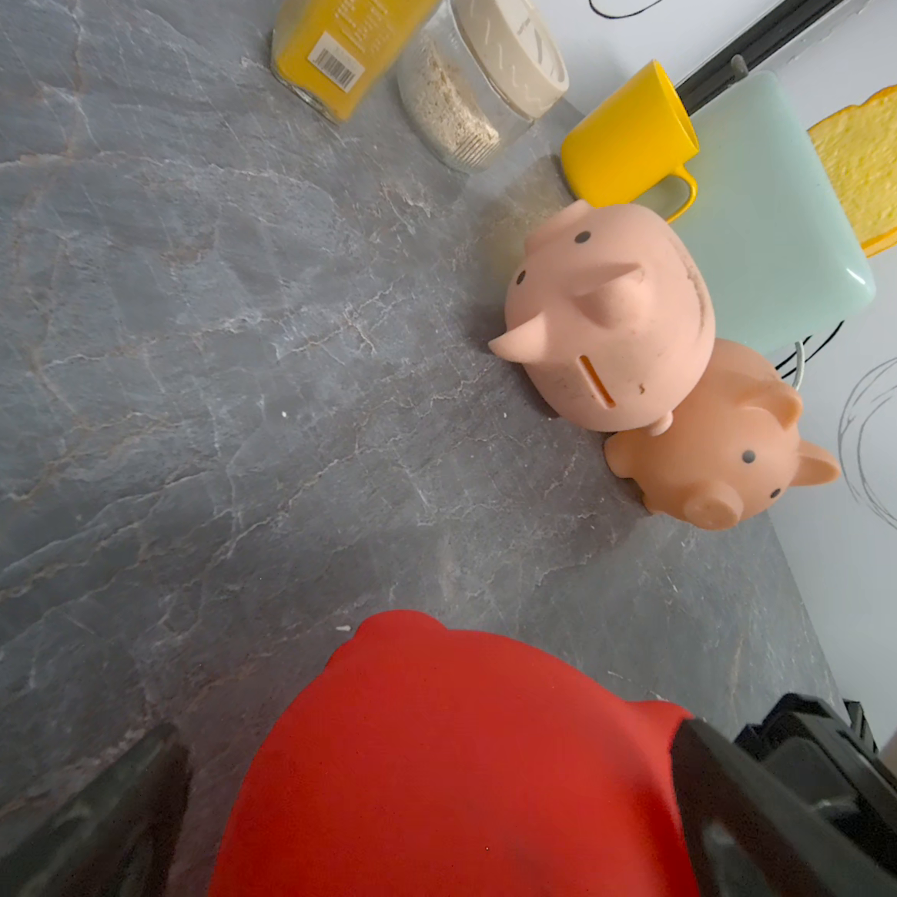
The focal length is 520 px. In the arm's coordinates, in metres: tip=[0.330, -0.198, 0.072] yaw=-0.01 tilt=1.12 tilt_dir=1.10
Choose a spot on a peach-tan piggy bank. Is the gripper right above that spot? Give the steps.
Peach-tan piggy bank: at (730, 456)
Spot straight below the gripper: (248, 730)
Error right in the picture ≈ 0.236 m
Error up in the picture ≈ 0.127 m
Picture right, in the arm's axes = (cos(yaw), sin(yaw)) = (cos(-0.01), sin(-0.01)) = (1.000, -0.010)
Picture up, in the arm's axes = (-sin(yaw), cos(yaw)) = (0.010, 1.000)
Move = error right * picture right + error up * picture up = 0.236 * (1.000, -0.010) + 0.127 * (0.010, 1.000) = (0.237, 0.125) m
Goal = tip + move = (0.330, -0.198) + (0.237, 0.125) = (0.567, -0.073) m
Distance to move = sqrt(0.237^2 + 0.125^2) = 0.268 m
Lined up (within 0.02 m)? 0.268 >= 0.02, so no
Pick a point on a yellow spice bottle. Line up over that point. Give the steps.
Yellow spice bottle: at (349, 19)
Spot straight below the gripper: (248, 730)
Error right in the picture ≈ -0.015 m, ignoring height (the point only appears right of the landing spot because of the viewpoint)
Error up in the picture ≈ 0.248 m
Picture right, in the arm's axes = (cos(yaw), sin(yaw)) = (cos(-0.01), sin(-0.01)) = (1.000, -0.010)
Picture up, in the arm's axes = (-sin(yaw), cos(yaw)) = (0.010, 1.000)
Move = error right * picture right + error up * picture up = -0.015 * (1.000, -0.010) + 0.248 * (0.010, 1.000) = (-0.013, 0.248) m
Goal = tip + move = (0.330, -0.198) + (-0.013, 0.248) = (0.317, 0.050) m
Distance to move = sqrt((-0.013)^2 + 0.248^2) = 0.248 m
Lined up already (within 0.02 m)? 0.248 >= 0.02, so no
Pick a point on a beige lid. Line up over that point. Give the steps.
Beige lid: at (503, 28)
Spot straight below the gripper: (248, 730)
Error right in the picture ≈ 0.056 m
Error up in the picture ≈ 0.296 m
Picture right, in the arm's axes = (cos(yaw), sin(yaw)) = (cos(-0.01), sin(-0.01)) = (1.000, -0.010)
Picture up, in the arm's axes = (-sin(yaw), cos(yaw)) = (0.010, 1.000)
Move = error right * picture right + error up * picture up = 0.056 * (1.000, -0.010) + 0.296 * (0.010, 1.000) = (0.059, 0.295) m
Goal = tip + move = (0.330, -0.198) + (0.059, 0.295) = (0.389, 0.097) m
Distance to move = sqrt(0.059^2 + 0.295^2) = 0.301 m
Lined up already (within 0.02 m)? 0.301 >= 0.02, so no
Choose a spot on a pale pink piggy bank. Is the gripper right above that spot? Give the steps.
Pale pink piggy bank: at (611, 324)
Spot straight below the gripper: (248, 730)
Error right in the picture ≈ 0.123 m
Error up in the picture ≈ 0.157 m
Picture right, in the arm's axes = (cos(yaw), sin(yaw)) = (cos(-0.01), sin(-0.01)) = (1.000, -0.010)
Picture up, in the arm's axes = (-sin(yaw), cos(yaw)) = (0.010, 1.000)
Move = error right * picture right + error up * picture up = 0.123 * (1.000, -0.010) + 0.157 * (0.010, 1.000) = (0.125, 0.156) m
Goal = tip + move = (0.330, -0.198) + (0.125, 0.156) = (0.455, -0.042) m
Distance to move = sqrt(0.125^2 + 0.156^2) = 0.200 m
Lined up (within 0.02 m)? 0.200 >= 0.02, so no
